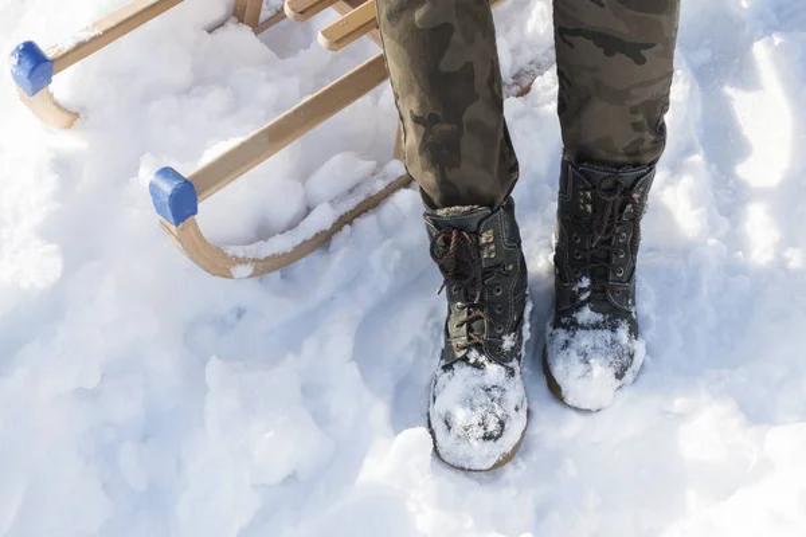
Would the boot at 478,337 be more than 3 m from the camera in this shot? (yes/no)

No

